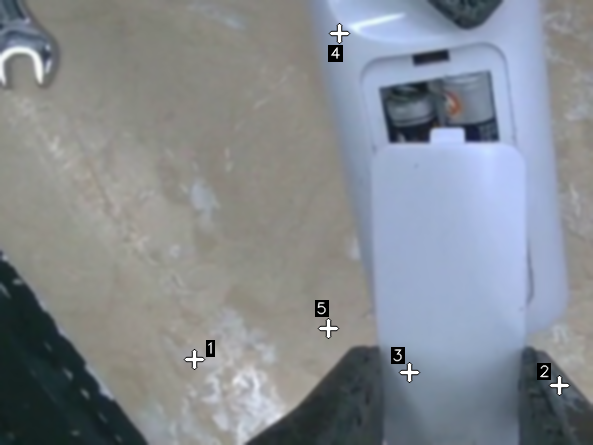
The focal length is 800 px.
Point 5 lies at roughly 30.7 centimeters from the camera.
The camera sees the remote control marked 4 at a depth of 14.7 centimeters.
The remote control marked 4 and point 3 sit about 6.3 centimeters from each other.
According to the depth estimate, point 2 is 11.2 centimeters from the camera.
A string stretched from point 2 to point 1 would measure 21.9 centimeters.
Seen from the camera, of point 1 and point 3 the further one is point 1.
